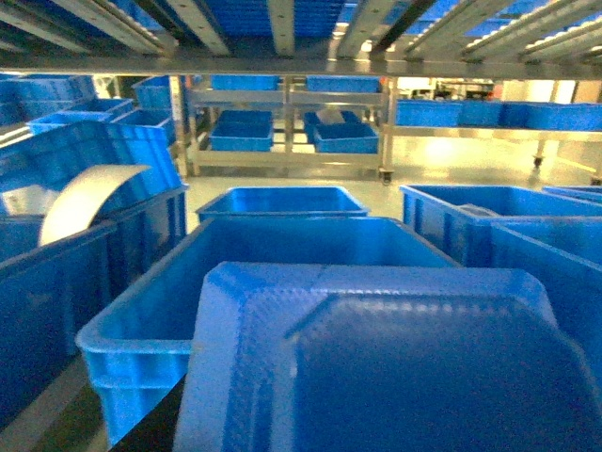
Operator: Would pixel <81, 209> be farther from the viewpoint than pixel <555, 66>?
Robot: no
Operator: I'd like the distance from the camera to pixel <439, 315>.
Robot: about 3.8 inches
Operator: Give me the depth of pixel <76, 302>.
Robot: about 20.2 inches
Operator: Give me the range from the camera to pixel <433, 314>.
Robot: about 3.8 inches
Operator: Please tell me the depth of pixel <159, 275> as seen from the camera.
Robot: about 14.5 inches
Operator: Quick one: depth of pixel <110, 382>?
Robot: about 9.5 inches
